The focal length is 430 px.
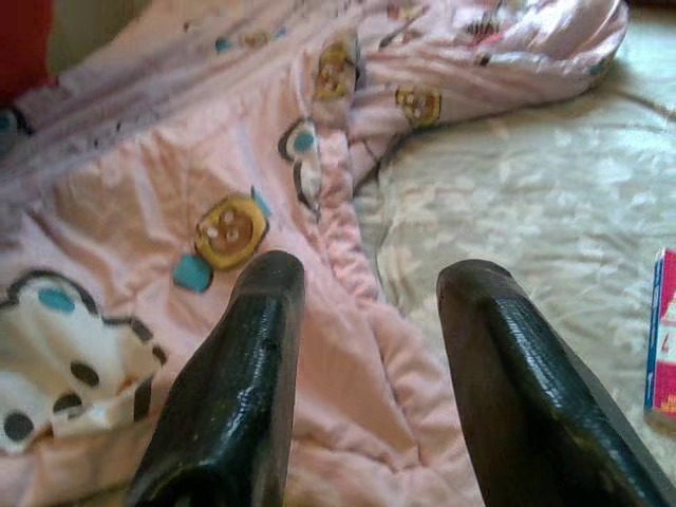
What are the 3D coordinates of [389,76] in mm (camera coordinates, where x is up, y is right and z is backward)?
(251, 65, -593)

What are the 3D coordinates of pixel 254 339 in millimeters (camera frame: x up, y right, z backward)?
(-13, -13, -65)

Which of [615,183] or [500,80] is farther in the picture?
[500,80]

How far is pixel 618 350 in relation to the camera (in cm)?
38.9

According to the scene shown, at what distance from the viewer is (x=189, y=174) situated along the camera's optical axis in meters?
0.431

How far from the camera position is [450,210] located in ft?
1.699

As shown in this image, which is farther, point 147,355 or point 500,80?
point 500,80

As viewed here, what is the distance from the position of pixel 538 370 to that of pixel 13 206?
1.803 feet

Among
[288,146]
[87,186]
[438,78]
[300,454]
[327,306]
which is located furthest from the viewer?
[438,78]

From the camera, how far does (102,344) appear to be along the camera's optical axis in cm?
34.4

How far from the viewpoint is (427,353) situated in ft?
1.177

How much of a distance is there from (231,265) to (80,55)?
2.454ft

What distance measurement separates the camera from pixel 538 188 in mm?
542

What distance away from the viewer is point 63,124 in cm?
59.1

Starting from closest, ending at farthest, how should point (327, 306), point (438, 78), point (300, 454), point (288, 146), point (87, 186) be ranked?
point (300, 454) < point (327, 306) < point (87, 186) < point (288, 146) < point (438, 78)

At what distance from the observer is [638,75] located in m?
0.716

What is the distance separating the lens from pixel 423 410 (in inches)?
13.03

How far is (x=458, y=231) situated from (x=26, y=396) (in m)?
0.434

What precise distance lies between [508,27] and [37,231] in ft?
2.324

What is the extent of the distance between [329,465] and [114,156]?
0.362 m

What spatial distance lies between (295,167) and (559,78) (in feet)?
1.450

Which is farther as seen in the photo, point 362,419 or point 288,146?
point 288,146

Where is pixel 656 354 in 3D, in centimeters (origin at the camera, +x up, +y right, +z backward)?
(-8.7, 27.9, -37.7)
